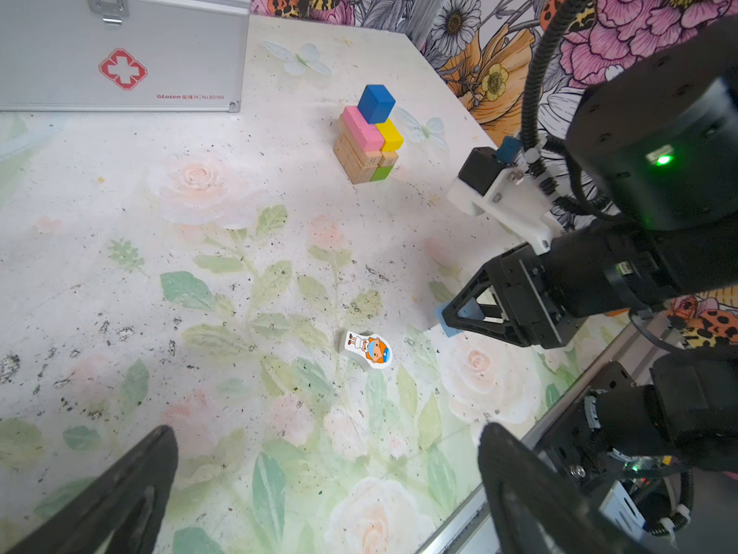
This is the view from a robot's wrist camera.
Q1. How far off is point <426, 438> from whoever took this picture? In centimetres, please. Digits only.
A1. 30.6

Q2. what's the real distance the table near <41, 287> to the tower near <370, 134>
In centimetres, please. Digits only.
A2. 35.5

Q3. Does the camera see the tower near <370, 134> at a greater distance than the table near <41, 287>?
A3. yep

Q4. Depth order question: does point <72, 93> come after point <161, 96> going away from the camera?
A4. nope

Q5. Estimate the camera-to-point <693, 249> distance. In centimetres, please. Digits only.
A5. 18.9

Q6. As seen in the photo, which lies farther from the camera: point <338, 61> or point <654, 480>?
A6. point <338, 61>

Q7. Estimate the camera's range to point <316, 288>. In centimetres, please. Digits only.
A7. 32.3

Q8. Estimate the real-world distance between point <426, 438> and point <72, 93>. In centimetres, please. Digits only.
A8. 46.9

